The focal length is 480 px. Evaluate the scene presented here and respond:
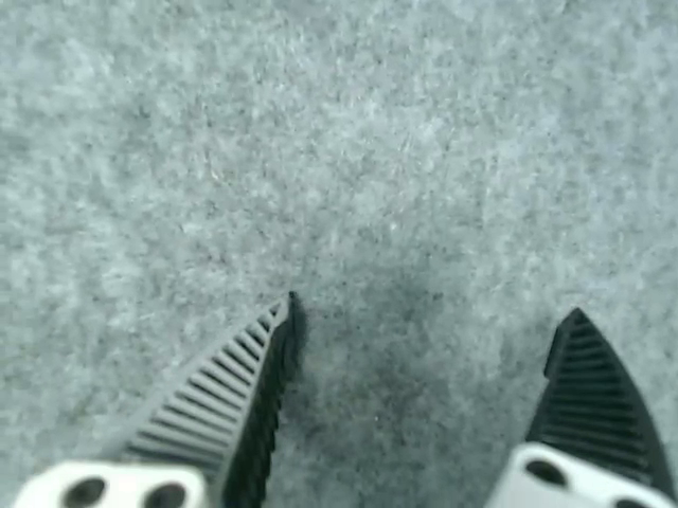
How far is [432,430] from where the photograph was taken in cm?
14.4

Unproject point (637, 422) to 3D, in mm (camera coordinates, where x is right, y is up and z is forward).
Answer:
(64, -36, 100)

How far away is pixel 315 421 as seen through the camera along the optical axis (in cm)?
14.0

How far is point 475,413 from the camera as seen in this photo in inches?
5.68

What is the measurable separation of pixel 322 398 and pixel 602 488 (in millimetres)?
77

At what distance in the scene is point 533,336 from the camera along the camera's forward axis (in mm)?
133

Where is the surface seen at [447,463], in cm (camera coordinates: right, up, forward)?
(3.5, -6.3, 14.3)

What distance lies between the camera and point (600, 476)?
0.268 ft

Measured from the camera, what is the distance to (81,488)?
8.2 cm

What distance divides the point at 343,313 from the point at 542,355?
56 mm

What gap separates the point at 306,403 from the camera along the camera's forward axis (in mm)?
140

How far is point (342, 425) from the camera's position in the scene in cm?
14.1

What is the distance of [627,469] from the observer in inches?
3.58

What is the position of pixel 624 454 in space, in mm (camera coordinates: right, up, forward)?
(57, -40, 94)

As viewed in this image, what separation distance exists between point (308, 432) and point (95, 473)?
6.8 centimetres
